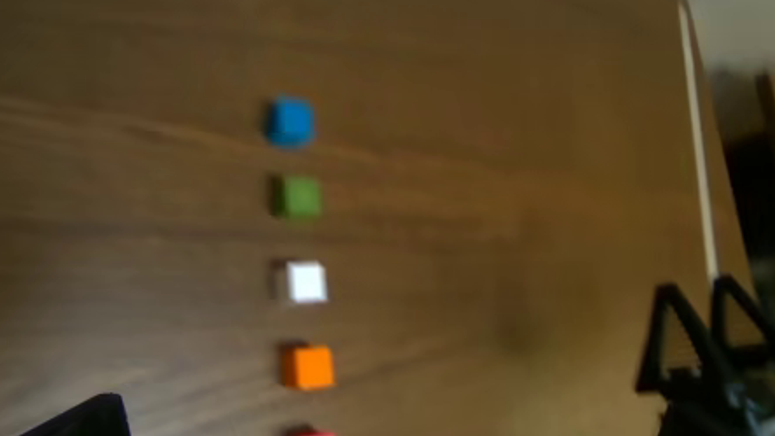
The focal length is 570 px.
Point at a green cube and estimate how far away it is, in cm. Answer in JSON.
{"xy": [298, 195], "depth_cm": 41.7}
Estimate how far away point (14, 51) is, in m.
0.349
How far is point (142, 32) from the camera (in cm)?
40.1
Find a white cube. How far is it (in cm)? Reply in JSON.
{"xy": [305, 275], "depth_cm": 40.8}
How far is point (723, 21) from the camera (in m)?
1.093
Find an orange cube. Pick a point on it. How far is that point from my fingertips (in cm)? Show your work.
Where the fingertips would meet: at (386, 433), depth: about 9.6 cm
Orange cube: at (310, 365), depth: about 39.7 cm
Forward = object depth - fingertip depth = 39.7 - 9.6 = 30.1 cm
Right of the fingertips: about -5.2 cm
Down from the fingertips: about 6.3 cm
Total distance = sqrt(forward^2 + right^2 + down^2) = sqrt(30.1^2 + (-5.2)^2 + 6.3^2) = 31.2 cm
